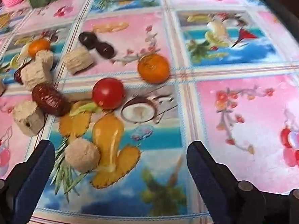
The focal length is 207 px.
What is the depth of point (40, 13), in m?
0.405
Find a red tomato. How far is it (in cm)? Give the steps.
Position in the image: (108, 93)
Edge pixels: (97, 81), (122, 104)
Span in pixels = √((122 − 97)² + (104 − 81)²) = 34 px
True span ≈ 3.1 cm
Depth = focal length × true span / span in pixels = 207 × 3.1 / 34 = 18.9 cm
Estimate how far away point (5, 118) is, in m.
0.217
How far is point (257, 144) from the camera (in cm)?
14.3
